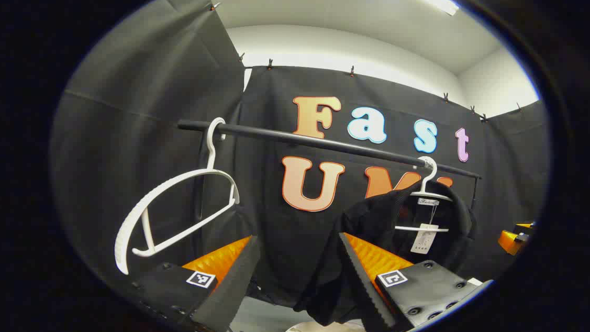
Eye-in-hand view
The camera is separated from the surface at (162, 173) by forty-two centimetres.
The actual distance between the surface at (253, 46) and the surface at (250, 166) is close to one hundred six centimetres.
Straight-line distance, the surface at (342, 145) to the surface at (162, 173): fifty-four centimetres.
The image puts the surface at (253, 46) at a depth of ninety-six centimetres.
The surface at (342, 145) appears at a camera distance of twenty-eight centimetres.
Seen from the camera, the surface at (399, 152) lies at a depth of eighty-four centimetres.
